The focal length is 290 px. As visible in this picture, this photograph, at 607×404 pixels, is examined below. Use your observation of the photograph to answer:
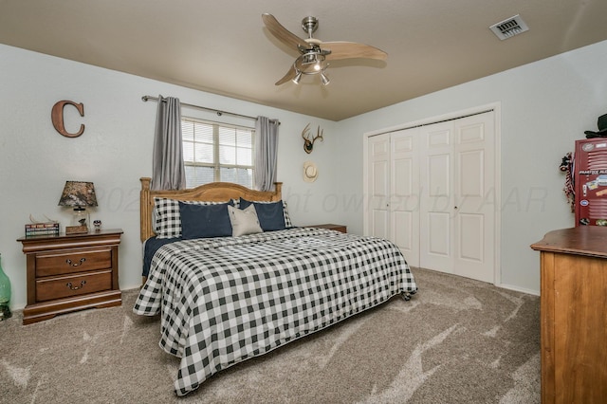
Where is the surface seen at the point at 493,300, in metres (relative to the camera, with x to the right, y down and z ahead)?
(1.89, 0.97, 2.85)

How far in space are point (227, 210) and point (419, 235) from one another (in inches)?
106

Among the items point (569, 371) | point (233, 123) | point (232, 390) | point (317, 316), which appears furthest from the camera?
point (233, 123)

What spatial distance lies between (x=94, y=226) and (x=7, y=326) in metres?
1.04

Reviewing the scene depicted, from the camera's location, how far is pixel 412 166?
416cm

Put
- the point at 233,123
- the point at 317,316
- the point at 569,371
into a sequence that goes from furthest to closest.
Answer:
the point at 233,123 → the point at 317,316 → the point at 569,371

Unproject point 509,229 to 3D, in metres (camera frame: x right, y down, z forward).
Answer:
(2.31, 0.30, 3.21)

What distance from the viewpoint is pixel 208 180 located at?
3855 mm

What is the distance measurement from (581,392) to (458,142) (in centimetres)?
304

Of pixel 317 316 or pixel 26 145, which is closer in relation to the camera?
pixel 317 316

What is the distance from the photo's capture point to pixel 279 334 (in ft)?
6.17

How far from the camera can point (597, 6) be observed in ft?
6.72

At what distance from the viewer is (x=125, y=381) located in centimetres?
163

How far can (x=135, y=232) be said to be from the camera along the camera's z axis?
328 cm

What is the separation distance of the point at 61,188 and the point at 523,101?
4.86m

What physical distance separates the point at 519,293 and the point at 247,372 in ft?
9.63

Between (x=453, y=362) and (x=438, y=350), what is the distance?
145 millimetres

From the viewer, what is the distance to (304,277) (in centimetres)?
207

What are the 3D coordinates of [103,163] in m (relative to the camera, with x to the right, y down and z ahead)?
(-2.16, -0.41, 3.10)

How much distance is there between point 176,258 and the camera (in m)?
2.10

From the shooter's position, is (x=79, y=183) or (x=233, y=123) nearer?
(x=79, y=183)

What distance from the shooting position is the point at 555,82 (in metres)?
2.85

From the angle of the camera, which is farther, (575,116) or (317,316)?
(575,116)
